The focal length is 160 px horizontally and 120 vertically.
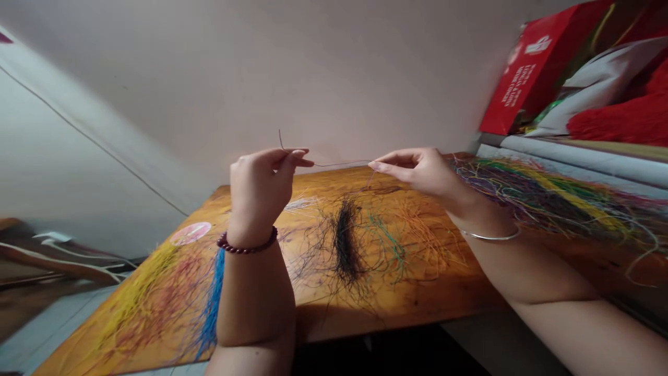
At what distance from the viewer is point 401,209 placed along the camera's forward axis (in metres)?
0.485

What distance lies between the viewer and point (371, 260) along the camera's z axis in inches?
13.93

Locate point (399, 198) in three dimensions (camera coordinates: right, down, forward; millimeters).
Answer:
(194, 34, 522)

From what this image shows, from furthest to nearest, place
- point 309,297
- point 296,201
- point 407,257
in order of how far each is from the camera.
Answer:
point 296,201, point 407,257, point 309,297

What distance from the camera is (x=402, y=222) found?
0.438m

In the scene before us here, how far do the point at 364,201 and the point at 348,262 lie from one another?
0.836ft

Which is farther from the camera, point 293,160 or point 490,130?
point 490,130

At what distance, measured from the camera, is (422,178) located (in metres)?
0.196

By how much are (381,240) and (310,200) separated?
0.294m

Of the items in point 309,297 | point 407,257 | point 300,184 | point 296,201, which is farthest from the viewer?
point 300,184

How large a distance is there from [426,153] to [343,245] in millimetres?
321

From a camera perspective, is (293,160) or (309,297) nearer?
(293,160)

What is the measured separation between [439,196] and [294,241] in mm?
368

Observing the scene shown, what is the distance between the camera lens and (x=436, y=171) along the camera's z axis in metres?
0.195

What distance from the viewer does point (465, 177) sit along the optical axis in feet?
1.587

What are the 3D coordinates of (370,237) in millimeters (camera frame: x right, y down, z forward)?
(79, 155, 409)

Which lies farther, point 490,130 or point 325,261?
point 490,130

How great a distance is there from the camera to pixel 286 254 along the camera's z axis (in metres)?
0.396

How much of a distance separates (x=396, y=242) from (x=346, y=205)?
7.77 inches

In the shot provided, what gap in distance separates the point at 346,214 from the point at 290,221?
0.173m

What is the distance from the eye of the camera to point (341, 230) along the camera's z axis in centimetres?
43.1

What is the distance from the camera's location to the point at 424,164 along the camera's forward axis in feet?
0.684

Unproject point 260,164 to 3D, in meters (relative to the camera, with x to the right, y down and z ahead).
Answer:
(-0.080, -0.035, 0.169)
